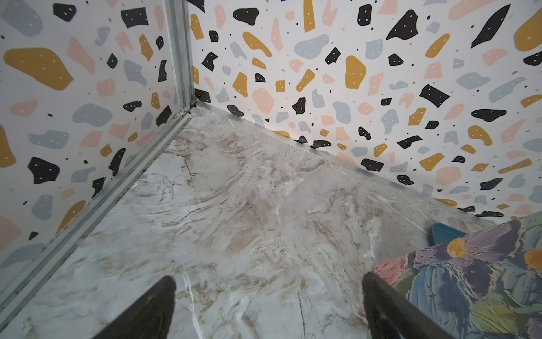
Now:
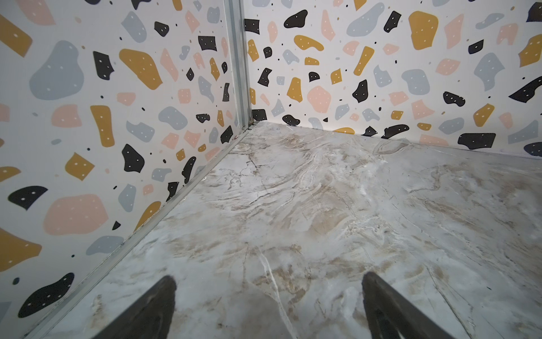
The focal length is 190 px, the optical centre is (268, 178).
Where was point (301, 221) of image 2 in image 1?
[222, 240]
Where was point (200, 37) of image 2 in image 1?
[124, 12]
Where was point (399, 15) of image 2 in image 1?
[339, 53]
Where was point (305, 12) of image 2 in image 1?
[256, 11]
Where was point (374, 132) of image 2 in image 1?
[306, 141]
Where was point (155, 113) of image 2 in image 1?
[68, 115]
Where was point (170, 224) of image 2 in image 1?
[97, 241]
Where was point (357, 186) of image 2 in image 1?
[273, 206]
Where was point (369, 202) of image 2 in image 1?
[277, 223]
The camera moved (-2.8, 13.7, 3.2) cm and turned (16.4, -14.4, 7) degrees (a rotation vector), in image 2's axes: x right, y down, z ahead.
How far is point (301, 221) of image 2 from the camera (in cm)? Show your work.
In image 1: (222, 240)
Lens distortion: small
Without the rotation = (222, 240) rotated by (-16.4, 14.4, -7) degrees = (280, 309)
Shift in y = 309 - 221 = 88 px
Pixels from centre = 309 - 178 = 131 px
Depth = (focal length * move down - pixels from centre * move ahead) / shift = (190 * 13.7 - 131 * 3.2) / 88 = (2603 - 419.2) / 88 = 2183.8 / 88 = 24.8 cm
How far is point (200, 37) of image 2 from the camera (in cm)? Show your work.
In image 1: (124, 12)
Lens distortion: small, but non-square pixels can throw off triangulation
Depth ≈ 36.6 cm
